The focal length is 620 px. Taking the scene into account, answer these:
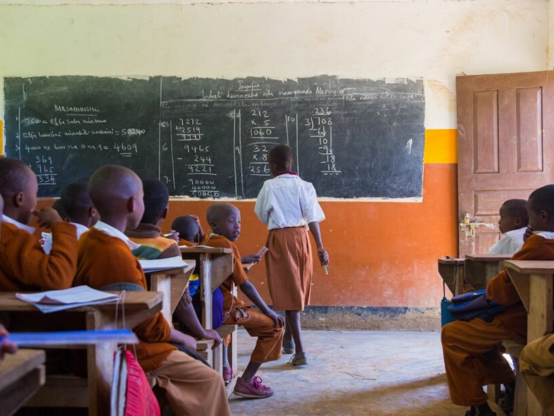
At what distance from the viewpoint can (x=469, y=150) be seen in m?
5.42

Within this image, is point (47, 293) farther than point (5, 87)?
No

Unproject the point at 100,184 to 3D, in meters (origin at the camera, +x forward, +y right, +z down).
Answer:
(2.09, -0.59, -0.08)

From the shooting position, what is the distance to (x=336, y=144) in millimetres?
5640

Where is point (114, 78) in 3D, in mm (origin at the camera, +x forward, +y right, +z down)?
(5800, -1511, -1201)

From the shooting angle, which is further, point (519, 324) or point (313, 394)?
point (313, 394)

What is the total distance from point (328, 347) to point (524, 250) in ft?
8.08

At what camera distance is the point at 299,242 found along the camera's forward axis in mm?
4365

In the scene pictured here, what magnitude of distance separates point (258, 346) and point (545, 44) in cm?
386

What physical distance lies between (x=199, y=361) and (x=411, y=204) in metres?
3.74

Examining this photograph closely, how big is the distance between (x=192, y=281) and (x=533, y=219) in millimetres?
1618

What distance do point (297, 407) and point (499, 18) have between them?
399 cm

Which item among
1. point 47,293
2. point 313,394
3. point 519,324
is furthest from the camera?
point 313,394

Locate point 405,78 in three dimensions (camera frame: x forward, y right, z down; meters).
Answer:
(5.58, 1.16, -1.17)

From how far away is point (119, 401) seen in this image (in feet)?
5.53

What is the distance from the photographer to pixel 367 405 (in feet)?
10.7

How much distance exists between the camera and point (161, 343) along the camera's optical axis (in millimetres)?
2116

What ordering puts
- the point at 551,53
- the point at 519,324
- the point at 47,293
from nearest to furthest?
the point at 47,293, the point at 519,324, the point at 551,53

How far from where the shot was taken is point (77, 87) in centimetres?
581

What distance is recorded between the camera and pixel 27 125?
5.84 meters

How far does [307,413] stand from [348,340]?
2.04 metres

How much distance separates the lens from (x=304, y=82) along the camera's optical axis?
5.65 metres
